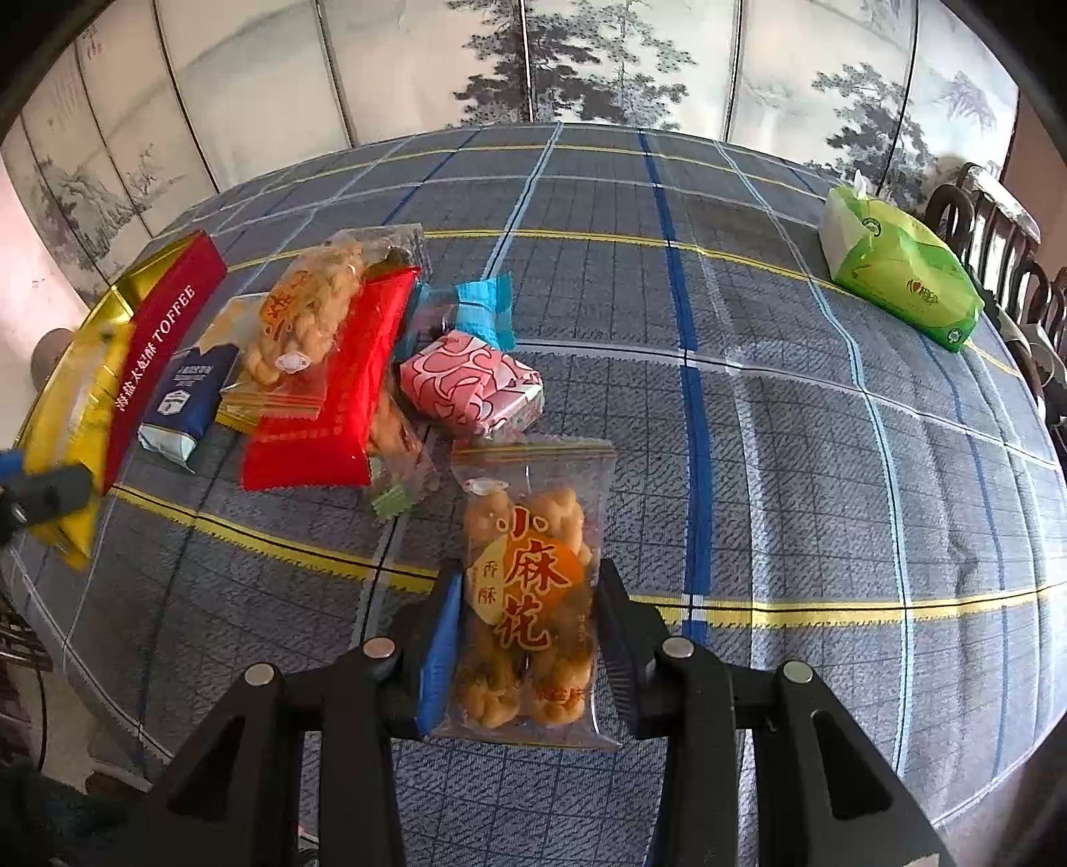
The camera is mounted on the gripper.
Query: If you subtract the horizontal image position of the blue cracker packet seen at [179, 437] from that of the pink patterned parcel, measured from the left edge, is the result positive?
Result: yes
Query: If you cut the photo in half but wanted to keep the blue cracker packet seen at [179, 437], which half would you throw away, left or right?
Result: right
